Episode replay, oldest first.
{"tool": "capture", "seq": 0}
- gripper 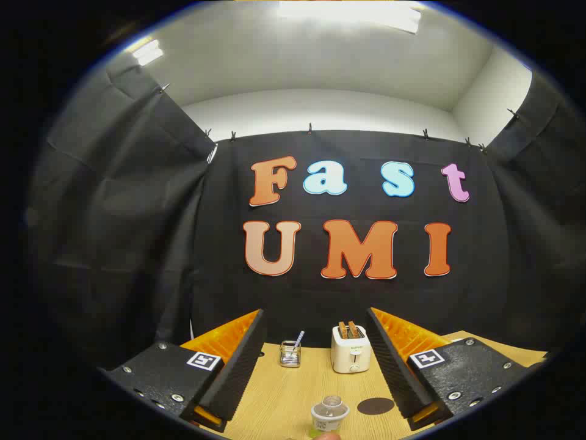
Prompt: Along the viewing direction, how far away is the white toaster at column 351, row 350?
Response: 44.4cm.

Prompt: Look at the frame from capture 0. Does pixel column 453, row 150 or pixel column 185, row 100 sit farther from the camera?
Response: Pixel column 185, row 100 is deeper.

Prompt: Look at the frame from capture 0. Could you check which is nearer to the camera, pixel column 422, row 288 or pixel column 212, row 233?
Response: That's pixel column 422, row 288.

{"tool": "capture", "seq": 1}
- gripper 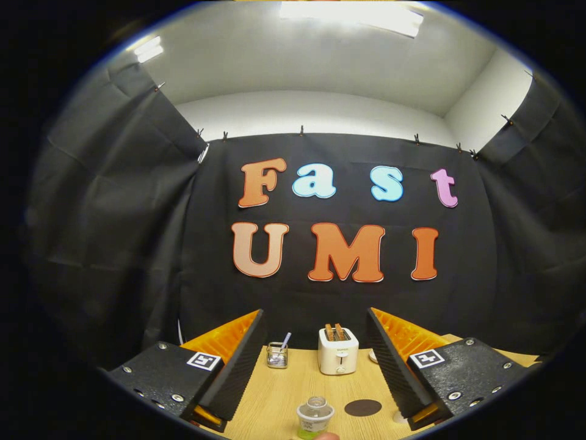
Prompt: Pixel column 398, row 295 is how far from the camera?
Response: Around 73.9cm.

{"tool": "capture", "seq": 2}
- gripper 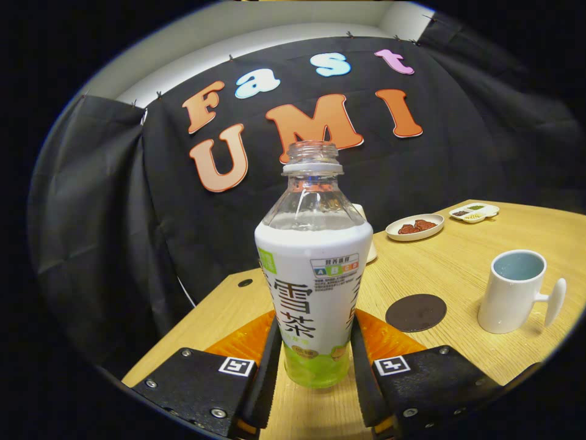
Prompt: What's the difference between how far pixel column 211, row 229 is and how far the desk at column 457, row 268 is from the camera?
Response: About 56.3cm.

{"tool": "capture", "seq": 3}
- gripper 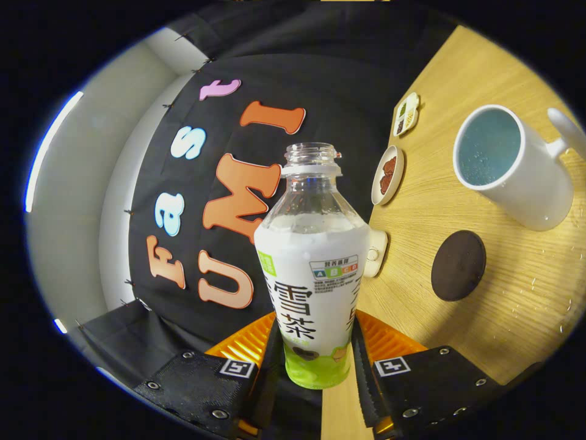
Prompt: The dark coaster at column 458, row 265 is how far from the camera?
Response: Somewhere near 16.6cm.

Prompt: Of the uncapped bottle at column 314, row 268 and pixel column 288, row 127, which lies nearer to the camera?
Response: That's the uncapped bottle at column 314, row 268.

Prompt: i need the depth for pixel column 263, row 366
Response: Pixel column 263, row 366 sits about 7.4cm away.

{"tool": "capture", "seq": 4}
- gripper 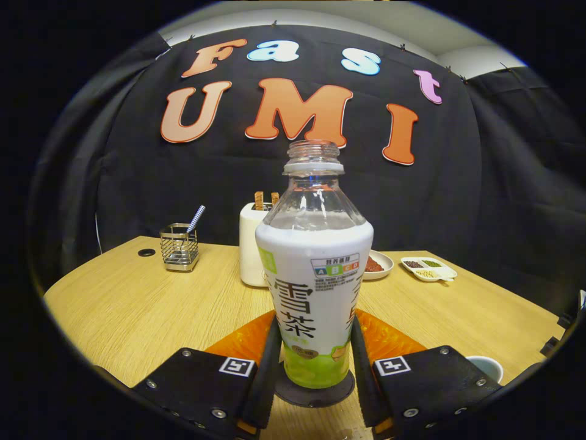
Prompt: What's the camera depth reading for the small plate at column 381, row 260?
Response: About 45.8cm.

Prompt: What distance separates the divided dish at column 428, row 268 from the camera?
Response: That's 40.0cm.

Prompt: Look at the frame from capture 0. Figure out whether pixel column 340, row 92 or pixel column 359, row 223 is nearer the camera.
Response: Pixel column 359, row 223 is closer.

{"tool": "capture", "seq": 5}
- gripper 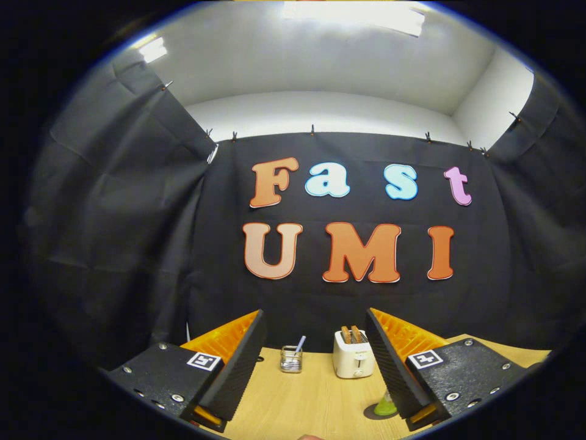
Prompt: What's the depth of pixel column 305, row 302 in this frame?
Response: The depth is 77.6cm.

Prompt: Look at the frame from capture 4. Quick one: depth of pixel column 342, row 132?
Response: The depth is 59.5cm.

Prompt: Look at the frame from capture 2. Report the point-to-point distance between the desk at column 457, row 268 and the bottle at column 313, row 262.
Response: About 33.8cm apart.

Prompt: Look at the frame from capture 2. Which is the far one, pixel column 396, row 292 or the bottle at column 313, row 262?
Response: That's pixel column 396, row 292.

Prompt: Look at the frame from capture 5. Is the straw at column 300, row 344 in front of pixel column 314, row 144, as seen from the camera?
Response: yes

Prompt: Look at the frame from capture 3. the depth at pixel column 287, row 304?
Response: The depth is 9.3cm.

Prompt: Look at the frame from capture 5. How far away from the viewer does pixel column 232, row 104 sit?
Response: 205.9cm, roughly.

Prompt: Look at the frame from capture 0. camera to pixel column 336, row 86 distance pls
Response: 189.9cm from the camera.

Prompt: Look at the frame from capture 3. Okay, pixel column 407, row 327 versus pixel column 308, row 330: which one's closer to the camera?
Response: That would be pixel column 308, row 330.

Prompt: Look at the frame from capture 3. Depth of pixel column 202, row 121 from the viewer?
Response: 81.3cm or so.

